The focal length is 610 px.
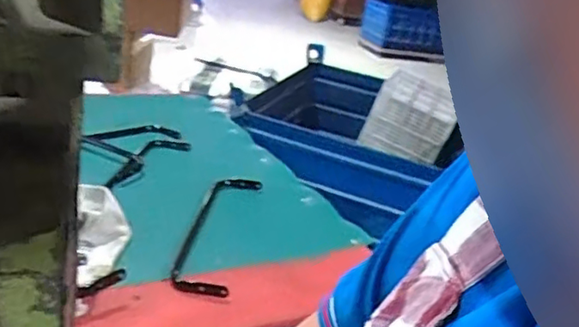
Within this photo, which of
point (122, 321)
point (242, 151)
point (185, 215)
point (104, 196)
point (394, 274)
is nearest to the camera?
point (394, 274)

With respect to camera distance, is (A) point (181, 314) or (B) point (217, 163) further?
(B) point (217, 163)

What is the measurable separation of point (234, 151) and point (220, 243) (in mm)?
413

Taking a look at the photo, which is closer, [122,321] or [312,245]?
[122,321]

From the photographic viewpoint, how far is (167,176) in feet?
3.867

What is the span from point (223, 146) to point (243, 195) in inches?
9.65

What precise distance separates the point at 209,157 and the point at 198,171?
0.244 ft

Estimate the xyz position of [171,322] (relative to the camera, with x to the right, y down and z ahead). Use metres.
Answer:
(-0.152, 0.203, 0.781)

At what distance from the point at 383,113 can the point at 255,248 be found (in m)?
1.800

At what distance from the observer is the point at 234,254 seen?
0.951m

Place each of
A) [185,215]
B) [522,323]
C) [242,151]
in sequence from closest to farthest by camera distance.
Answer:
[522,323]
[185,215]
[242,151]

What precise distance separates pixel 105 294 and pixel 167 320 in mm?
93

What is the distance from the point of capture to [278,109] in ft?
8.796

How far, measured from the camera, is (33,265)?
14.1 cm

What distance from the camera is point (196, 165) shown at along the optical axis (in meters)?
1.250

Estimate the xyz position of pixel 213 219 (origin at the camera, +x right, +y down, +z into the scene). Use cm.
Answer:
(-13.0, 9.5, 103.9)

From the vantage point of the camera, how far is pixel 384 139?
8.718ft

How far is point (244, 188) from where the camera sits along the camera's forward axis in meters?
1.183

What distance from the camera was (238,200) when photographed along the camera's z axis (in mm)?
1128

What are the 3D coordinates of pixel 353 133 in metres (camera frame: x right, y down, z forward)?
(0.312, -0.145, 2.972)

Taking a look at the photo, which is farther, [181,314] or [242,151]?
[242,151]

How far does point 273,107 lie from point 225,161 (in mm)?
1323

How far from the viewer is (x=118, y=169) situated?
1154mm
